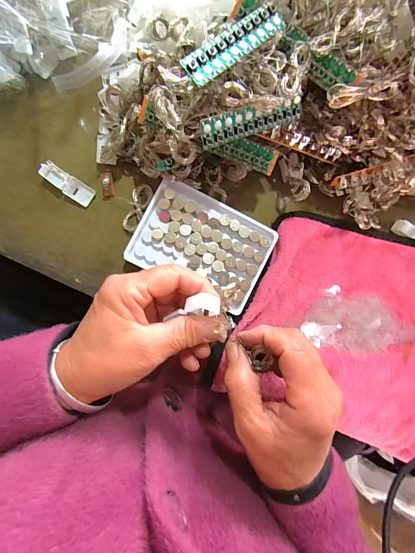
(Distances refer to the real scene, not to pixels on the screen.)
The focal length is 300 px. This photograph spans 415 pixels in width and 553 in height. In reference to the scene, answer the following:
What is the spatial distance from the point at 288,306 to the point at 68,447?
22.6 centimetres

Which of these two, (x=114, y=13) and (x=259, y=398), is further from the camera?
(x=114, y=13)

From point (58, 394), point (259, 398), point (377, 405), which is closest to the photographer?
point (58, 394)

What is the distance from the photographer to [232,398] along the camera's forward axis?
0.218 meters

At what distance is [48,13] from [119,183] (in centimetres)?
15.4

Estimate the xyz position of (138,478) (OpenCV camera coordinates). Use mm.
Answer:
(-46, 134, 197)

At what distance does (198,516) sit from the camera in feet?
0.666

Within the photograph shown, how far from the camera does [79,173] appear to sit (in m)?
0.305

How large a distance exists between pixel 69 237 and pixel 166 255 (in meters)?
0.103

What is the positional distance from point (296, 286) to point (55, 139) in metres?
0.294

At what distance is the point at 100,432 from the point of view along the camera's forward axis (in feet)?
0.697

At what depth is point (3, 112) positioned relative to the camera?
0.986 feet

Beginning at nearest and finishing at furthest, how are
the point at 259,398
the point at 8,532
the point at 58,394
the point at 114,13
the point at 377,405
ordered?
the point at 8,532 → the point at 58,394 → the point at 259,398 → the point at 114,13 → the point at 377,405

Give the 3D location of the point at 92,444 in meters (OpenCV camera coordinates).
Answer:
(-0.078, 0.114, 0.200)

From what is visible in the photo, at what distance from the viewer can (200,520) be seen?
201 millimetres

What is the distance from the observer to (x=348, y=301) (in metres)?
0.317

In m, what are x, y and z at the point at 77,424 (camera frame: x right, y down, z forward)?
(-0.095, 0.108, 0.215)

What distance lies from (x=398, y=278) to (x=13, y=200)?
0.407 meters

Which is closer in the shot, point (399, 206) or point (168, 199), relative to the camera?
point (168, 199)

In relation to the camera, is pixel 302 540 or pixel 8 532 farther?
pixel 302 540

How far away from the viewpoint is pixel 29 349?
0.212 metres

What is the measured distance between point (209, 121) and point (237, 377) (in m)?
0.194

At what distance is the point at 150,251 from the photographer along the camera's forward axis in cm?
29.7
